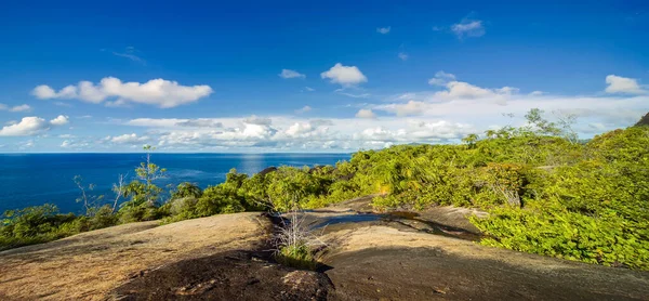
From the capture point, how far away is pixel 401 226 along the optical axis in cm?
1351

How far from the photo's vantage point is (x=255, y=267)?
6.84m

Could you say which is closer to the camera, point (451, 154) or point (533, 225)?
point (533, 225)

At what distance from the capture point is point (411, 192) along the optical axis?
20.9 metres

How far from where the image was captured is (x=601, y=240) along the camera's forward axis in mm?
6945

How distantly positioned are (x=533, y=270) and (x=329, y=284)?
14.1 feet

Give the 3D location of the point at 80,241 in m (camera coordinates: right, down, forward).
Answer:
(-9.20, 3.45, 11.02)

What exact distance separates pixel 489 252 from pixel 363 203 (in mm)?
16601

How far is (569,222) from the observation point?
780 centimetres

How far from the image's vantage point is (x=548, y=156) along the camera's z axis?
2411 centimetres

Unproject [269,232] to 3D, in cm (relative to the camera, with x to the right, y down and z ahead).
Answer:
(-242, 361, 1294)

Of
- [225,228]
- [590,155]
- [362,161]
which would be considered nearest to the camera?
[225,228]

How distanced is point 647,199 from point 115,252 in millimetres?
15322

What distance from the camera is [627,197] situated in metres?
8.09

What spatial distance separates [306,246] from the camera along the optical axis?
931cm

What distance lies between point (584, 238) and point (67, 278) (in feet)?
40.4

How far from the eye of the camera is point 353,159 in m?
43.8

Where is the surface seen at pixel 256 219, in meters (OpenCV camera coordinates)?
(-3.47, 3.52, 14.99)

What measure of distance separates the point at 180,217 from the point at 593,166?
20.1m

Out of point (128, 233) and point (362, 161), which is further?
point (362, 161)

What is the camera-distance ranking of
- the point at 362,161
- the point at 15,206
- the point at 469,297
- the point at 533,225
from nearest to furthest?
1. the point at 469,297
2. the point at 533,225
3. the point at 362,161
4. the point at 15,206

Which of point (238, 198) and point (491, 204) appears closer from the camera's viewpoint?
point (491, 204)

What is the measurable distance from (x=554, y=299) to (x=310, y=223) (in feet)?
38.8
